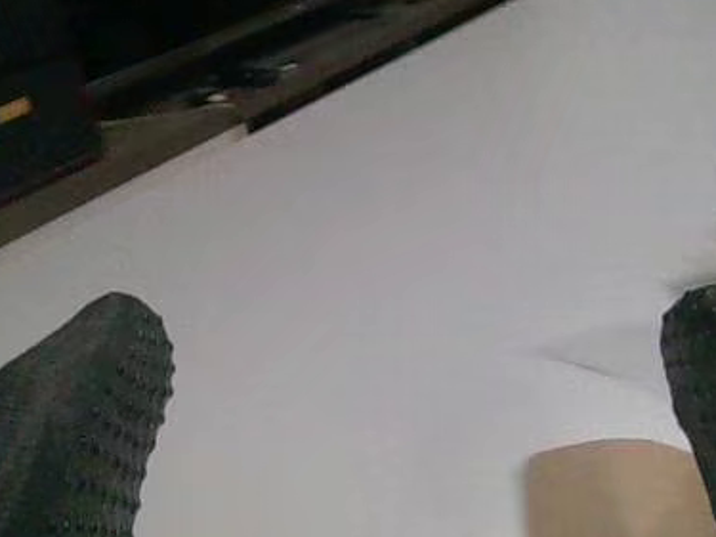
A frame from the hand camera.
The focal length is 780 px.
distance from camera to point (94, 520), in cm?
Point (94, 520) sits about 7.4 centimetres away.
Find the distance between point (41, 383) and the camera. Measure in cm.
Estimated at 7.5 centimetres.
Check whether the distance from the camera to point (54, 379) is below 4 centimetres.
Nope.
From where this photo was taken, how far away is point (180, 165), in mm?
1105 millimetres or so.
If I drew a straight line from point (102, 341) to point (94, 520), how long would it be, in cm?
Estimated: 1.9 centimetres.
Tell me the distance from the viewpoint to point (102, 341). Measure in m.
Estimated at 0.083 metres.
